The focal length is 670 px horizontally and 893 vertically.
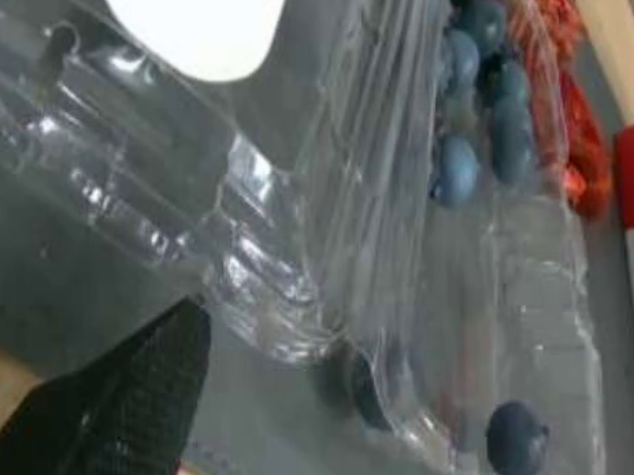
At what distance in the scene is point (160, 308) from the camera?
139 millimetres

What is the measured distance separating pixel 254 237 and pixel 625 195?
1.306 feet

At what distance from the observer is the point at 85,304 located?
0.126m

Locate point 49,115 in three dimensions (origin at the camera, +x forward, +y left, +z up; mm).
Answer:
(127, 47, 16)

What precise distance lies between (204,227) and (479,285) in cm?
13.3

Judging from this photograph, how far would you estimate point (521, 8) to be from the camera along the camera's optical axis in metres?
0.307

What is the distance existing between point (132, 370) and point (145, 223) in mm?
44

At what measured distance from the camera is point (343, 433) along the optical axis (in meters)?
0.172

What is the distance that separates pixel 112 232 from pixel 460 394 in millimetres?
125

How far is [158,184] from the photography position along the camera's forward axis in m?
0.139

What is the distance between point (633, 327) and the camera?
0.428m

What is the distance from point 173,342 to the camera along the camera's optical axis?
108 millimetres

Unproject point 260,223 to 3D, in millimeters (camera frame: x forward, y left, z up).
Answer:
(153, 12, 2)

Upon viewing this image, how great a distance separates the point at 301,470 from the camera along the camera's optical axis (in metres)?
0.159

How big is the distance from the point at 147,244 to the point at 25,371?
0.030m

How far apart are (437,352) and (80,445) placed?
0.462 feet

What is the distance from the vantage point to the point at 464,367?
0.223 meters

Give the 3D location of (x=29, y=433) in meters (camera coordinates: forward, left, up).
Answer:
(0.089, 0.035, -0.018)
